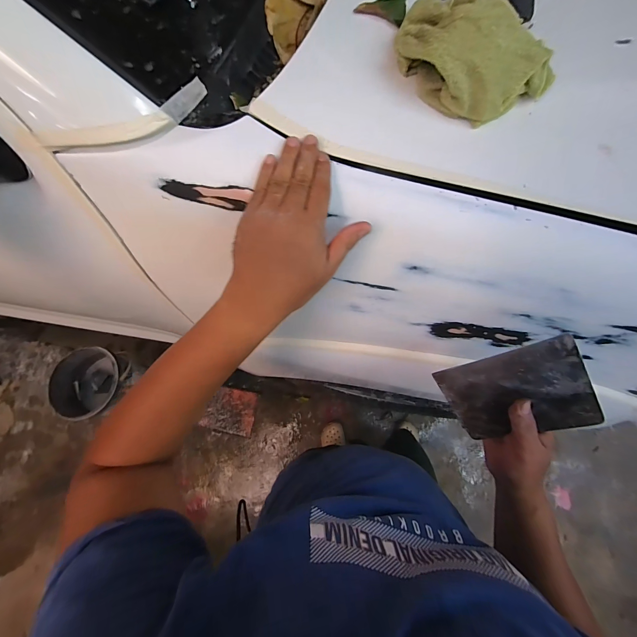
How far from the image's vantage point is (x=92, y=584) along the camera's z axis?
20.0 cm

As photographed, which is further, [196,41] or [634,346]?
[634,346]

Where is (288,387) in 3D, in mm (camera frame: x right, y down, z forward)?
(-159, 363, 1530)

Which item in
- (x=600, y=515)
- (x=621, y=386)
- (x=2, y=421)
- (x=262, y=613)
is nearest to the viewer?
(x=262, y=613)

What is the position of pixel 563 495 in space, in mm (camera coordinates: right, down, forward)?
(1056, 765, 1254)

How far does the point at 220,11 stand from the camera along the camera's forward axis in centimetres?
32.4

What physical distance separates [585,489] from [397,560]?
1614 millimetres

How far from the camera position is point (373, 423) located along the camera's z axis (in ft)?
4.773

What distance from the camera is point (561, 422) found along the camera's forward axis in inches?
11.99

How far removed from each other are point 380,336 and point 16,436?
217.6 cm

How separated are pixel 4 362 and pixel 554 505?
2.455m

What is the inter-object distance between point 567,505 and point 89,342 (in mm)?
2518

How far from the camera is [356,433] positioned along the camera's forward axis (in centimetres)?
147.4

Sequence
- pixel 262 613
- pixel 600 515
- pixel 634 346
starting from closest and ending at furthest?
pixel 262 613 → pixel 634 346 → pixel 600 515

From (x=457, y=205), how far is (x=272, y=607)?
37.2cm

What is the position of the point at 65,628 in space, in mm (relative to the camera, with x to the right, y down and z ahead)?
(-156, 191, 180)

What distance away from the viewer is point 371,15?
31.8 cm

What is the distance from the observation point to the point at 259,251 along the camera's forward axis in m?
0.250

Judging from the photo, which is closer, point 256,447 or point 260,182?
point 260,182

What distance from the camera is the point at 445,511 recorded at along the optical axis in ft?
1.310

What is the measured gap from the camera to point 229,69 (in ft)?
1.056

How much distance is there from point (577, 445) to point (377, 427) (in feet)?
2.964

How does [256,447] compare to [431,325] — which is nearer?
[431,325]
